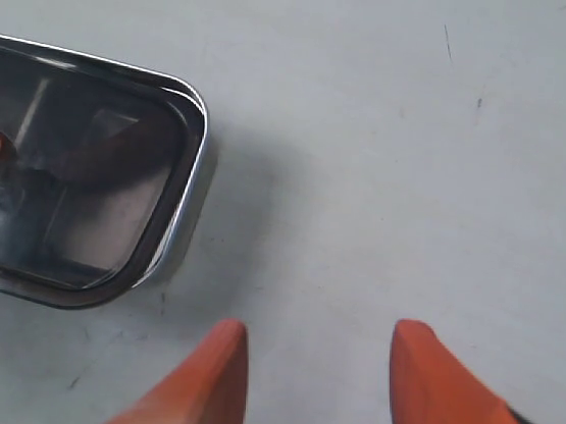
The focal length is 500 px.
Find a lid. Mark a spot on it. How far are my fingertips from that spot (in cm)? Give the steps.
Where the fingertips would meet: pixel (322, 357), depth ≈ 12.0 cm
Lid: pixel (61, 285), depth ≈ 31.5 cm
Ahead = object depth − fingertip depth = 31.5 − 12.0 = 19.5 cm
Right of the fingertips ≈ -16.2 cm
Down from the fingertips ≈ 0.6 cm
Distance = √(ahead² + right² + down²) = √(19.5² + (-16.2)² + 0.6²) = 25.4 cm
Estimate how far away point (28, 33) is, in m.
0.402
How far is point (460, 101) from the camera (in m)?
0.367
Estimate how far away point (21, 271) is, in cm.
32.3
